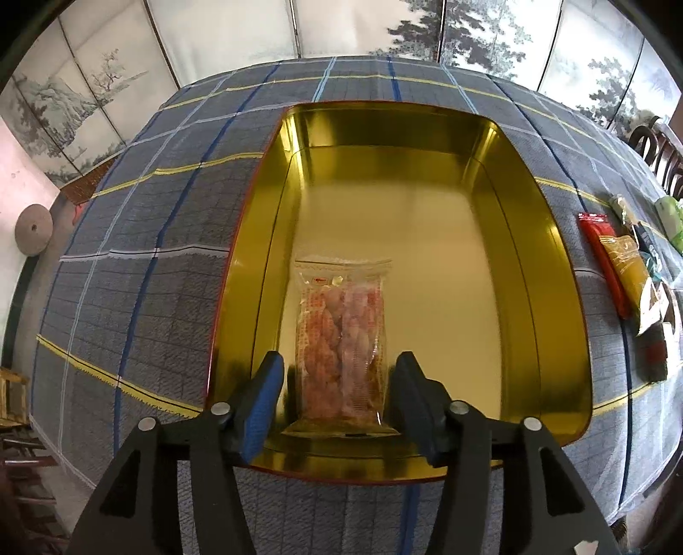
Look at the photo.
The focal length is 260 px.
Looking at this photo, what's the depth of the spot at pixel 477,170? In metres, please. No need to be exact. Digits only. 0.20
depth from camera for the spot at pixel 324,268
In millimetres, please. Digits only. 151
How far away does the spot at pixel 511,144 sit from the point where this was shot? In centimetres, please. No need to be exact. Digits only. 14
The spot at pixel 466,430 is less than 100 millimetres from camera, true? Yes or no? yes
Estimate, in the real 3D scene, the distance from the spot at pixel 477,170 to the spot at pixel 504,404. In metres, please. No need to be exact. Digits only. 0.19
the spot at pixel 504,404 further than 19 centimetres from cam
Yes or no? no
